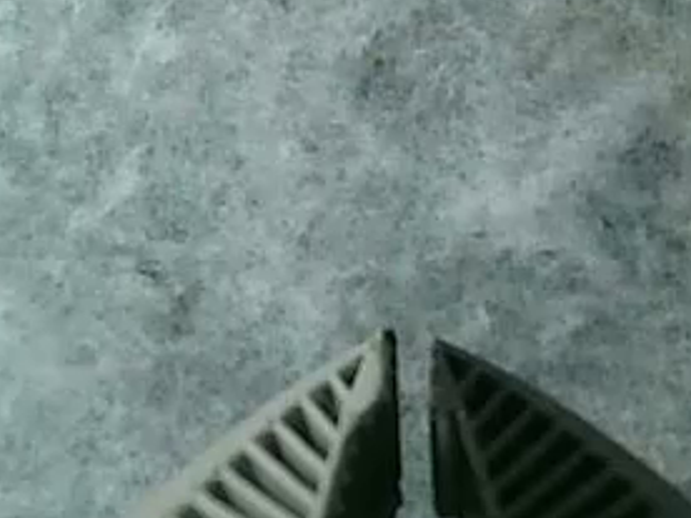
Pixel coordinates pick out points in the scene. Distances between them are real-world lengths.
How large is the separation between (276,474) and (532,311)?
0.055 meters

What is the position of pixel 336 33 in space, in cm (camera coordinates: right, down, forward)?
(-0.1, -3.1, 15.9)

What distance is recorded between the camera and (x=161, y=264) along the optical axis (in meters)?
0.157

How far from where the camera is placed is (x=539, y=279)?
0.152 metres

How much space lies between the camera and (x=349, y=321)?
0.505 feet

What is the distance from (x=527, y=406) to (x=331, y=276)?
0.043 m

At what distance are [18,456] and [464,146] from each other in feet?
0.232

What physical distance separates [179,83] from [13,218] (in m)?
0.028

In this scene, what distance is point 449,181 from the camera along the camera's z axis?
15.4 centimetres

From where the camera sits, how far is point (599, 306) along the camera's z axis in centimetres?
15.2

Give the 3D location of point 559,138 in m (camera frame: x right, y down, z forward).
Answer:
(0.029, -0.017, 0.153)

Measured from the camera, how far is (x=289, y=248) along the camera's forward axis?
0.156 m

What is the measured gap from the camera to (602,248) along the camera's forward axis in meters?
0.152

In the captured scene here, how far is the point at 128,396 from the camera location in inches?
6.10

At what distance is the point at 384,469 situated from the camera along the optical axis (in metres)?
0.124

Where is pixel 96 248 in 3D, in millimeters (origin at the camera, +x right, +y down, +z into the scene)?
(-33, -1, 158)

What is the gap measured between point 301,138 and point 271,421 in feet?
0.172
